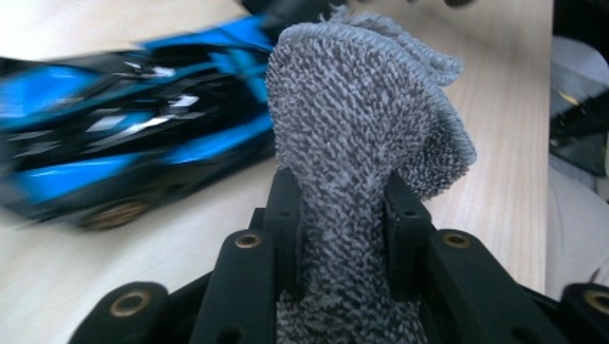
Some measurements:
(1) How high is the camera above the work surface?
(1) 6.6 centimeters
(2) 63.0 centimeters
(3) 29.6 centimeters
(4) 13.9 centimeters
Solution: 4
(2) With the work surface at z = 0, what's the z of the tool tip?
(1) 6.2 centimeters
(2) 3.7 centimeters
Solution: 2
